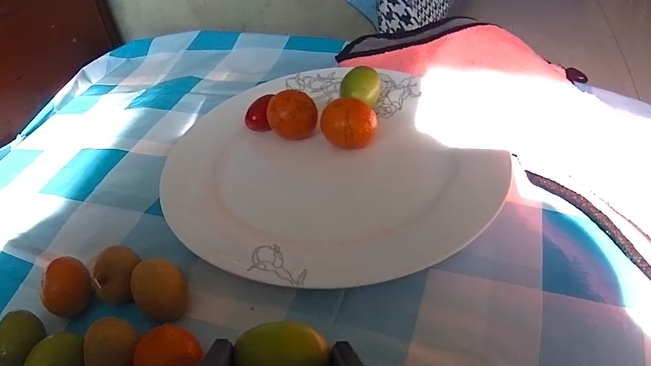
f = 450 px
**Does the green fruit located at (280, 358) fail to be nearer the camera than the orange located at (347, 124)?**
no

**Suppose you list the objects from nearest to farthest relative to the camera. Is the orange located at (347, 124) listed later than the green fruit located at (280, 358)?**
yes

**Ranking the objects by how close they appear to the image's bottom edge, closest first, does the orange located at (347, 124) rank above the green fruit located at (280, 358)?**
no

